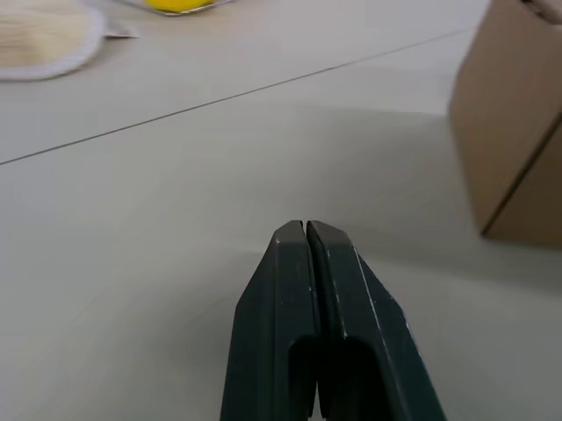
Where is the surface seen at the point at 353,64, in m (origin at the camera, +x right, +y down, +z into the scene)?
(0.046, -0.094, 0.219)

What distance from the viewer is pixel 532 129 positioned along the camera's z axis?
9.6 centimetres

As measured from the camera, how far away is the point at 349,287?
6.5cm

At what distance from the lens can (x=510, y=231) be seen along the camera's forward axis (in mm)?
116

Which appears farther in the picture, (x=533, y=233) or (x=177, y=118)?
(x=177, y=118)

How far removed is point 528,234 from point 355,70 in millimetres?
141

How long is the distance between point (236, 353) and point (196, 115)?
0.144m

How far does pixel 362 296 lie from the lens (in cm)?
6.4

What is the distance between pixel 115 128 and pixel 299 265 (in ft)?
0.462

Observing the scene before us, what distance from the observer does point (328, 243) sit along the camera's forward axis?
7.6cm

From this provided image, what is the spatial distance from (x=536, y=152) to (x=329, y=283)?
7.3 centimetres

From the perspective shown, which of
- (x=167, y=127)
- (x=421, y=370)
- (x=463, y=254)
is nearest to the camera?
(x=421, y=370)

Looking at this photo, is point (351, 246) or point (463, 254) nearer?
point (351, 246)

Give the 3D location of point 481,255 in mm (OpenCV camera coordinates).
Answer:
(64, 14, 110)

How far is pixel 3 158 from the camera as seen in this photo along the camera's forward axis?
153mm

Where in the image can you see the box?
(518, 141)

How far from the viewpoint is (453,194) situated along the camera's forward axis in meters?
0.131

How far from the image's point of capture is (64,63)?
0.199 meters
